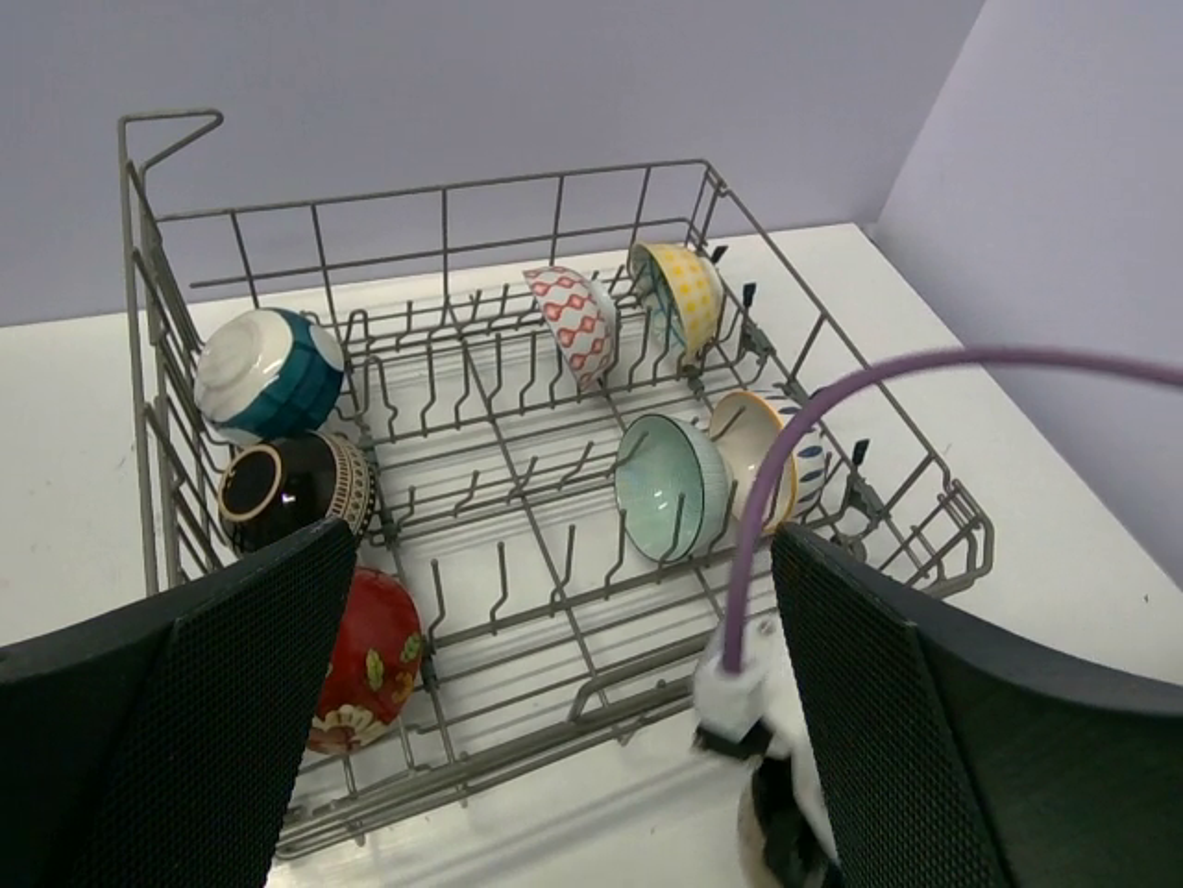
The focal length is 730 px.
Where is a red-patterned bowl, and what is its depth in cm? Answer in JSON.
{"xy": [379, 639], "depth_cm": 42.2}
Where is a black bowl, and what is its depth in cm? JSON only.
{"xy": [281, 485], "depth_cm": 46.8}
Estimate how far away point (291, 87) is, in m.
0.597
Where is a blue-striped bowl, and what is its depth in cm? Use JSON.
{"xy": [268, 369], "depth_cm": 52.0}
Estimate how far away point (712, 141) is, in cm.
78.6
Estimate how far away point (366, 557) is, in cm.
54.9
